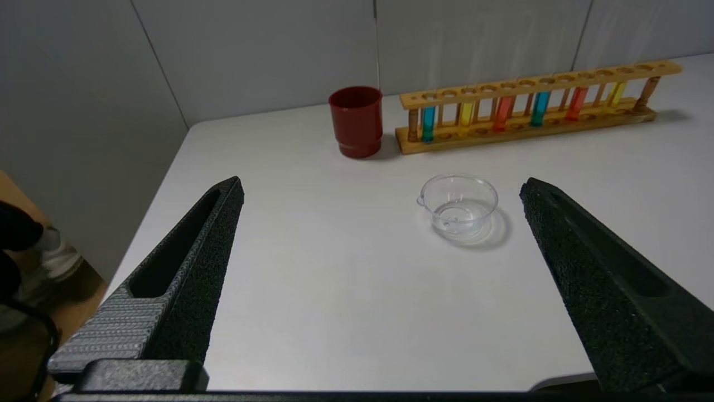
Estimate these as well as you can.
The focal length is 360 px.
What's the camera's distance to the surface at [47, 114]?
approx. 71.8 centimeters
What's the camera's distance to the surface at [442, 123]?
approx. 58.7 centimeters
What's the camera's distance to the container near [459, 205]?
approx. 46.2 centimeters
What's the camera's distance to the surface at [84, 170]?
approx. 81.2 centimeters
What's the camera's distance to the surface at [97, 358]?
approx. 6.3 centimeters
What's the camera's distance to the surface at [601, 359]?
approx. 8.3 centimeters
